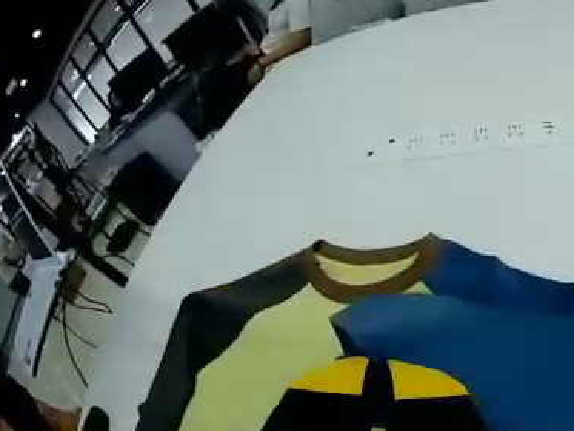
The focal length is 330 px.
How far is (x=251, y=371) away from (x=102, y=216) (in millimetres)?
4101

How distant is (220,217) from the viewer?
1.710 ft

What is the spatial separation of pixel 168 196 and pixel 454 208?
2.498 m

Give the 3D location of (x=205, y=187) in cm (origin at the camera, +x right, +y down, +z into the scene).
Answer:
(-16.6, -5.5, 63.8)

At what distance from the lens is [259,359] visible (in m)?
0.299

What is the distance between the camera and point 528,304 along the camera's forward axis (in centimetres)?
18.4

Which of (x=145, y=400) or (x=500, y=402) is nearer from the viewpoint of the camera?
(x=500, y=402)

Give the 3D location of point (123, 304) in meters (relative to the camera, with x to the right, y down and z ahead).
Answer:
(-0.323, 0.164, 0.555)

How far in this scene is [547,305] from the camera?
174 millimetres

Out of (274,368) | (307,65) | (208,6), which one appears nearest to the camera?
(274,368)

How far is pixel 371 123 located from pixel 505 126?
199 mm

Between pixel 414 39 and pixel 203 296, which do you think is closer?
pixel 203 296

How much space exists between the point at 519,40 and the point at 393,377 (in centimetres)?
60.0

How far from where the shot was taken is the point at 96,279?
2.948 m

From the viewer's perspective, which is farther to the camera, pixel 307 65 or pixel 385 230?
pixel 307 65

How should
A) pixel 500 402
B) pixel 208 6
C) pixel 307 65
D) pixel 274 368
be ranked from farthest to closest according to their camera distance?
pixel 208 6 → pixel 307 65 → pixel 274 368 → pixel 500 402

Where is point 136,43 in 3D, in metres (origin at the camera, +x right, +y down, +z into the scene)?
(-2.183, -2.210, 3.610)

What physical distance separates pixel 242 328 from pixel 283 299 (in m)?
0.058

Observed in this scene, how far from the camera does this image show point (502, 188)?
0.858 feet

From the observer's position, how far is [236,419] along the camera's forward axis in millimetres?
269

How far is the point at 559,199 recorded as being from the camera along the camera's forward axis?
0.215 metres

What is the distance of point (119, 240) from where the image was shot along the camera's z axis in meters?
2.923

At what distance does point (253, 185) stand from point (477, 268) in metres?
0.377
